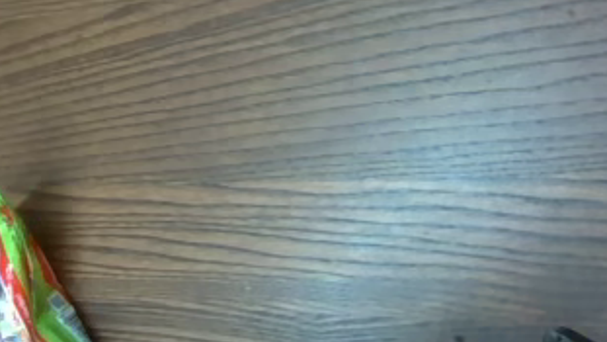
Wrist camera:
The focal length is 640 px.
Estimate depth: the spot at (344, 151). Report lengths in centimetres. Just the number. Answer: 36.2
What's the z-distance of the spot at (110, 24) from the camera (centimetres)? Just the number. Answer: 40.6
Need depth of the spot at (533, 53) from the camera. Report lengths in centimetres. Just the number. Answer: 34.4
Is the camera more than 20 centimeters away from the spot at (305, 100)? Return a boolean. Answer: True
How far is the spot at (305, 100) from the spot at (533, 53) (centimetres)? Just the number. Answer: 12.3
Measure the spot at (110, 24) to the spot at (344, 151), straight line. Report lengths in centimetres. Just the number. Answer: 17.9
